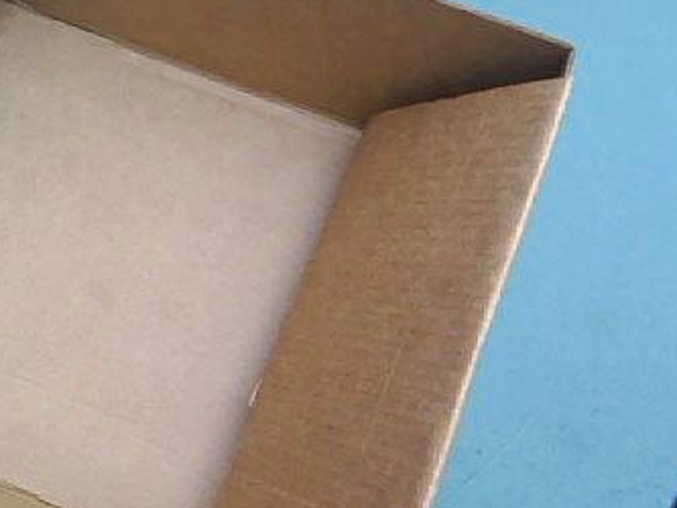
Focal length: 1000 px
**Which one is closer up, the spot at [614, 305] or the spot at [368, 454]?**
the spot at [368, 454]

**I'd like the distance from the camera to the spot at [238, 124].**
0.408 metres

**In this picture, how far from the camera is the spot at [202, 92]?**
0.411 metres

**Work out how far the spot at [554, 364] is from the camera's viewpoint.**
0.389 metres

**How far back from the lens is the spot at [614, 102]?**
0.421 metres

